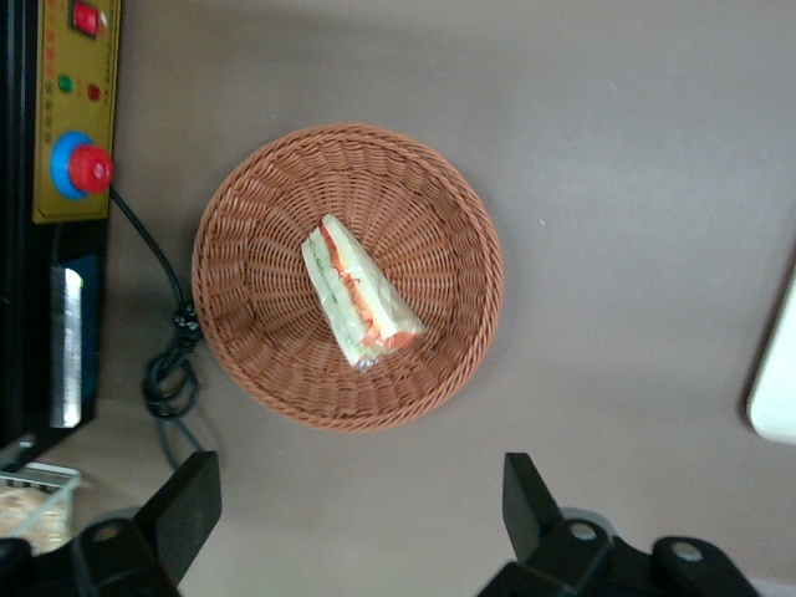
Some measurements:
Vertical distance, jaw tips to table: 35 cm
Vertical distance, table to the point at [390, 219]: 2 cm
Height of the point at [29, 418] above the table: 11 cm
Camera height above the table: 50 cm
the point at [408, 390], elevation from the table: 4 cm
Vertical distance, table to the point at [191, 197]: 0 cm
